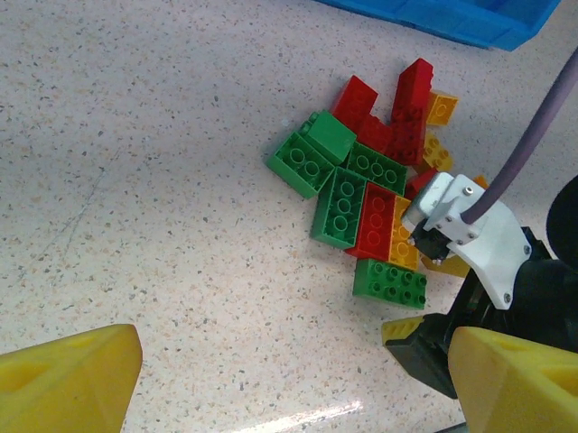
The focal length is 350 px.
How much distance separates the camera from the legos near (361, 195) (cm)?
roughly 30.2 centimetres
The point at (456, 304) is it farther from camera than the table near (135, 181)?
no
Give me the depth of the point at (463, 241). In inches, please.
roughly 7.7 inches
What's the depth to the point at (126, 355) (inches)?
roughly 3.4 inches
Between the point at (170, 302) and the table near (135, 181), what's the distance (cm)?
roughly 9.0 centimetres
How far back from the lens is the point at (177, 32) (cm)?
roughly 29.5 centimetres
